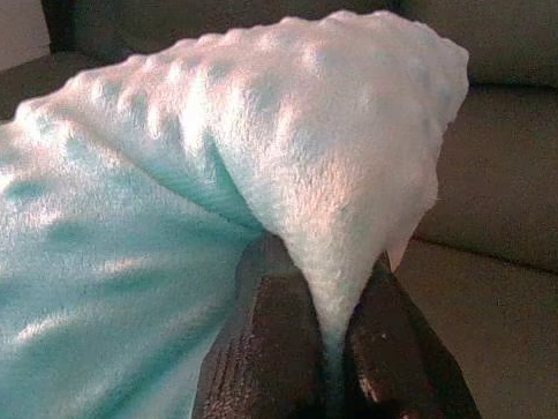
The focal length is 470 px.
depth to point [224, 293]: 10 centimetres
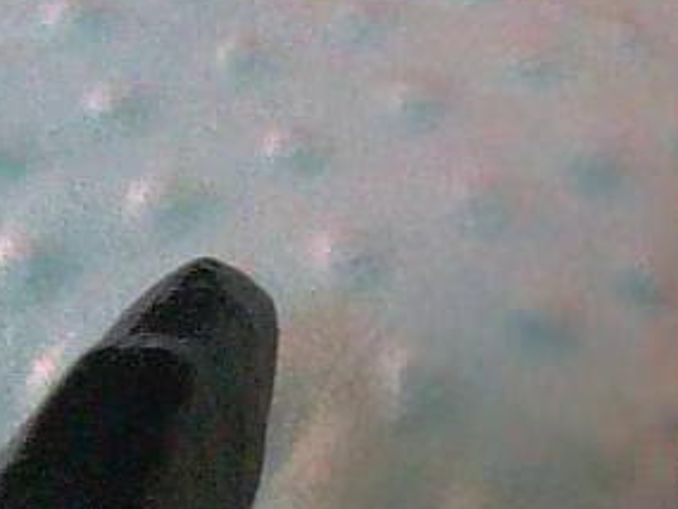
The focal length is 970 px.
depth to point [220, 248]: 13 centimetres
